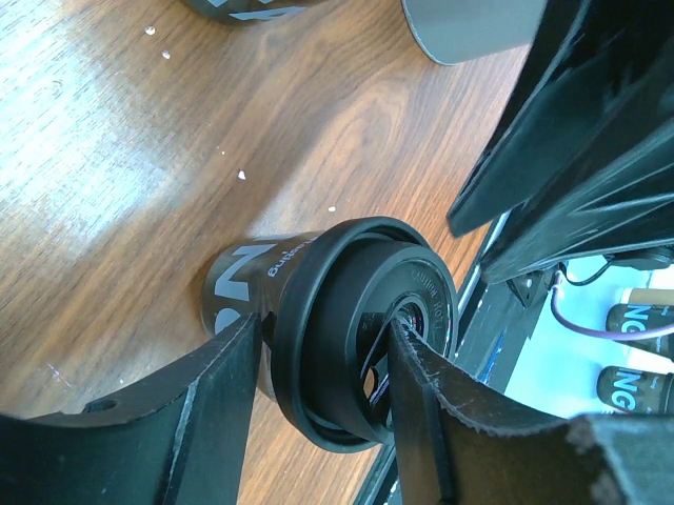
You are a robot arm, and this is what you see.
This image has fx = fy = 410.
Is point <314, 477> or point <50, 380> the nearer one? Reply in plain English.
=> That would be point <50, 380>.
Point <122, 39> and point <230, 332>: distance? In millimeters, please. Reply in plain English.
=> I'd say 136 mm.
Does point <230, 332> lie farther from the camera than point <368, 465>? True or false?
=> false
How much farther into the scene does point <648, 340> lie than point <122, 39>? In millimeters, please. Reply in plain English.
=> 459 mm behind.
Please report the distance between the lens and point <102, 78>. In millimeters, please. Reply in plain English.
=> The camera is 165 mm from point <102, 78>.
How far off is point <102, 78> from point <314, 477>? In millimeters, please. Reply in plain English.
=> Just about 256 mm.
